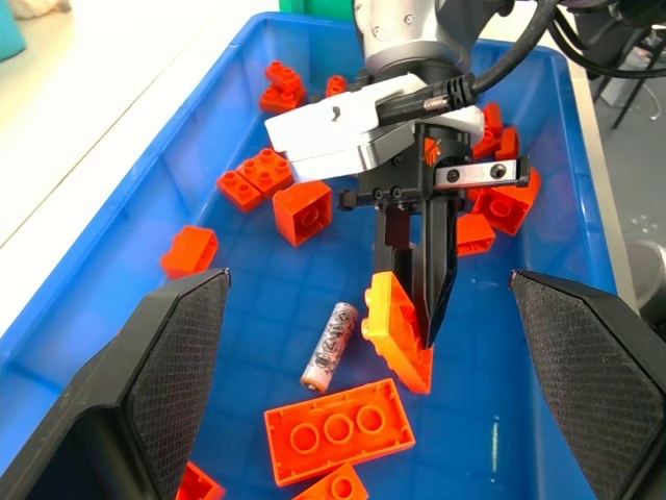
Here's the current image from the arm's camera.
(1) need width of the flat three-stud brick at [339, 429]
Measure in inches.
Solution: Best guess: 1.1 inches.
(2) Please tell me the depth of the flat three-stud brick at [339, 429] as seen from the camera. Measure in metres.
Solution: Looks like 0.167 metres.
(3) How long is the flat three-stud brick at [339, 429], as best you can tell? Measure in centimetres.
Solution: Best guess, 5.7 centimetres.
